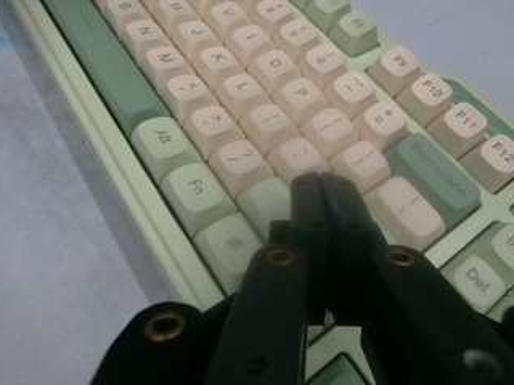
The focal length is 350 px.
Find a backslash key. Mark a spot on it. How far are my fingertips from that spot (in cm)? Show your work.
Where the fingertips would meet: pixel (319, 212), depth ≈ 11.2 cm
Backslash key: pixel (405, 210), depth ≈ 11.9 cm
Ahead = object depth - fingertip depth = 11.9 - 11.2 = 0.7 cm
Right of the fingertips ≈ 3.0 cm
Down from the fingertips ≈ 0.0 cm
Total distance = √(ahead² + right² + down²) = √(0.7² + 3.0² + 0.0²) = 3.1 cm
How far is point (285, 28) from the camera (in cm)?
15.5
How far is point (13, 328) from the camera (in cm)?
10.9
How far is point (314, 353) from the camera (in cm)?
10.0
